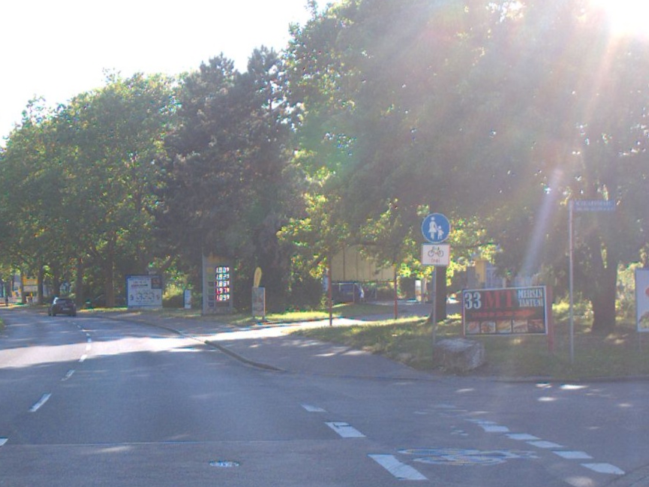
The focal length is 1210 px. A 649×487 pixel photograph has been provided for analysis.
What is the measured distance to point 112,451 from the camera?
39.1ft

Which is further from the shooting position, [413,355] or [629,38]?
[629,38]

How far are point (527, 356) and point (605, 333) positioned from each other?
7.51 m

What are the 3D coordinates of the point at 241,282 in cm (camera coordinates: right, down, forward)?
(-491, 220, 7123)

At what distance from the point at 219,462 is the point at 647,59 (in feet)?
63.0

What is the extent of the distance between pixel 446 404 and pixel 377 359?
30.7 feet

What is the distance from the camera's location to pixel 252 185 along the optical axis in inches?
2611

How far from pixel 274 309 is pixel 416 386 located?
45.4 m

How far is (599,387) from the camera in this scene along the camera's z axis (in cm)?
2043

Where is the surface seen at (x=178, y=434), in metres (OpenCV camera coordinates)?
(-1.60, 2.01, 13.22)

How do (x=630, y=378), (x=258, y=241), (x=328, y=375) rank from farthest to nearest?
(x=258, y=241) → (x=328, y=375) → (x=630, y=378)

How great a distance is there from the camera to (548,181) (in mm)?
33149

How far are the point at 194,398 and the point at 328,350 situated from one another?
39.3 feet

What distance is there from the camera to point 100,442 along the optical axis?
12651 millimetres

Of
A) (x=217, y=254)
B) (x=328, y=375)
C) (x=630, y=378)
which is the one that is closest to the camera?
(x=630, y=378)

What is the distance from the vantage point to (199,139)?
79.8m

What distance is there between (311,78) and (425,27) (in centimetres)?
1348

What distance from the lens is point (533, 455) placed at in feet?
38.6

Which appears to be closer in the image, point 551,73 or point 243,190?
point 551,73

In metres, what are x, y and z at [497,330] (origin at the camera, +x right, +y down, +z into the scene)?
(3.52, 1.71, 25.35)

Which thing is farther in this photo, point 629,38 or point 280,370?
point 629,38

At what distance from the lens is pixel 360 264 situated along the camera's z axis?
155 ft

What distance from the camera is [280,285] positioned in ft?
214
